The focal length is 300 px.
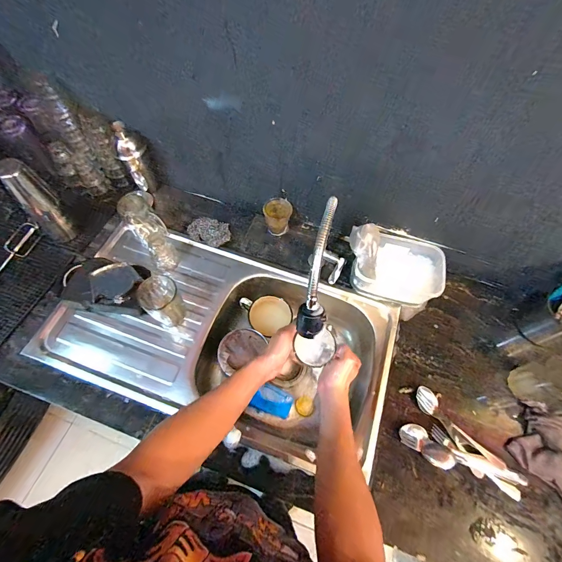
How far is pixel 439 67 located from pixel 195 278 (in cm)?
67.2

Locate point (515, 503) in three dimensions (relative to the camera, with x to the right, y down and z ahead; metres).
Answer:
(0.437, 0.414, 0.567)

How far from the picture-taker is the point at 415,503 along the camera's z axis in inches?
21.81

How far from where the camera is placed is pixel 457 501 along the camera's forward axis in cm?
55.7

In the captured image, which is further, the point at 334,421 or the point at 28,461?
the point at 28,461

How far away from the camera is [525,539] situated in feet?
1.757

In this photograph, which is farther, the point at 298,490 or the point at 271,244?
the point at 271,244

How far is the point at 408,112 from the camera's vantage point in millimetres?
615

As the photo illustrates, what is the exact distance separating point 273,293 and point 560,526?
70.1 cm

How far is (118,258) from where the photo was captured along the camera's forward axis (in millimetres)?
779

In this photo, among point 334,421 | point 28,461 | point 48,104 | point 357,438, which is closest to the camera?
point 334,421

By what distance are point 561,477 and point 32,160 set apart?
137.3 cm

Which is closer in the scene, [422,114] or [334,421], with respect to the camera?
[334,421]

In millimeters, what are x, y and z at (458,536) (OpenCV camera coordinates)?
(313, 450, 538)

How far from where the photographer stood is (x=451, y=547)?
53.0cm

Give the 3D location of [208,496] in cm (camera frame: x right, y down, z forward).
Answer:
(-9.4, 27.9, 39.5)

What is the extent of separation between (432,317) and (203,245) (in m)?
0.586

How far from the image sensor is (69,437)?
4.387 feet

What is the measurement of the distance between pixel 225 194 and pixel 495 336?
78.7 centimetres

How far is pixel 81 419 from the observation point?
4.495ft

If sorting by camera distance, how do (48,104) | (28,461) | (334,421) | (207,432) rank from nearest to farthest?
(207,432)
(334,421)
(48,104)
(28,461)

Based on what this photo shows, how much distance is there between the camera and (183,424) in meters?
0.421

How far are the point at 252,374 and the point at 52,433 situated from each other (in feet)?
4.349
